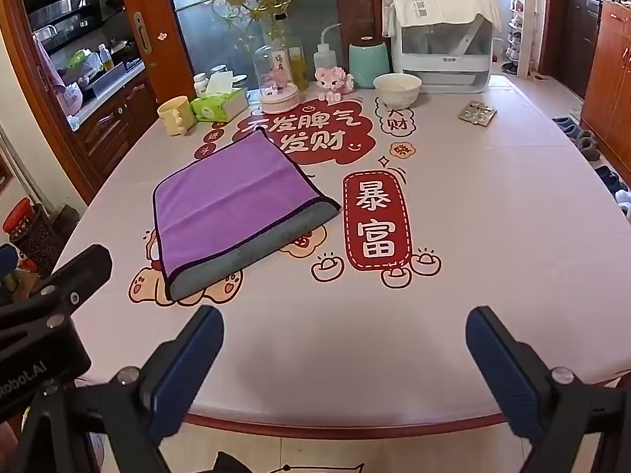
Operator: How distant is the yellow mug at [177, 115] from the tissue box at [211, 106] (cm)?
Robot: 9.7 cm.
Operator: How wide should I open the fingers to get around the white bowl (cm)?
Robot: 9.9 cm.
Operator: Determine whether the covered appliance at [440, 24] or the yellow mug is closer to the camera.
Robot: The covered appliance.
